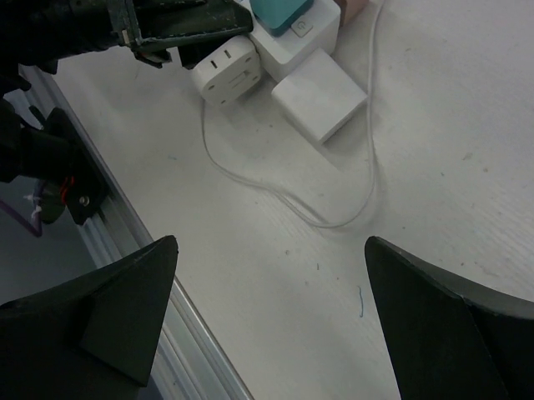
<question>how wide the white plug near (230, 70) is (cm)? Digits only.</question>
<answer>5.2</answer>
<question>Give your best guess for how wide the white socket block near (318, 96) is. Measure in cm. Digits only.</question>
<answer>5.3</answer>
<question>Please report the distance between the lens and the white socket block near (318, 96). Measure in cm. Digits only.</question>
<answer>24.2</answer>
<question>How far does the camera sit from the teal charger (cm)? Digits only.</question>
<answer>22.0</answer>
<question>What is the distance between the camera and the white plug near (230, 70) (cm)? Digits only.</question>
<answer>24.7</answer>
